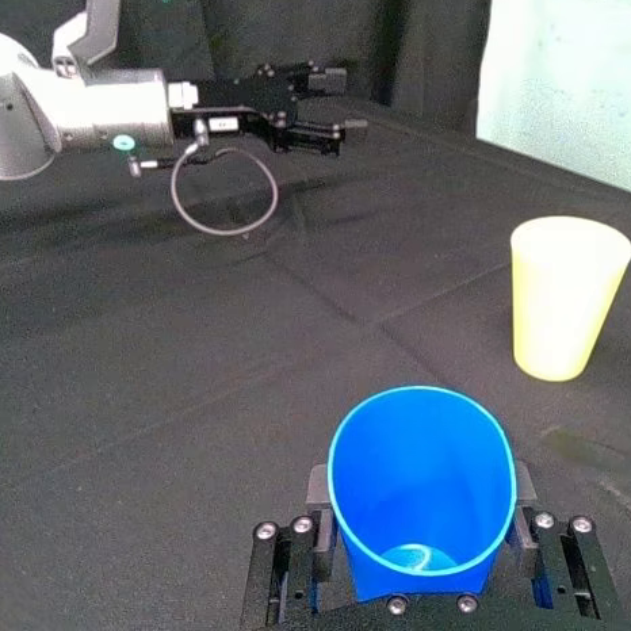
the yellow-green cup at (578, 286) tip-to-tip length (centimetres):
9.6
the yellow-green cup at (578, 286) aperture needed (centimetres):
5.2
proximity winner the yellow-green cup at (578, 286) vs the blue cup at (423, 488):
blue cup
